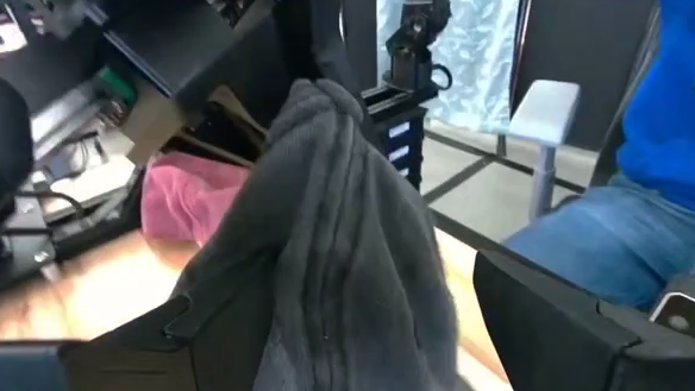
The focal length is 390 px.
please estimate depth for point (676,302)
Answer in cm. The depth is 23.9 centimetres.
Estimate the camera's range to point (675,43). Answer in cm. 59.6 centimetres.
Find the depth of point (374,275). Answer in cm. Depth: 10.3 centimetres.
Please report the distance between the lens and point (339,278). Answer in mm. It's 102 millimetres away.
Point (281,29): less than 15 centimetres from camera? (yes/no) Yes
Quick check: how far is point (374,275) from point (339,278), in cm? Around 0.9 centimetres.
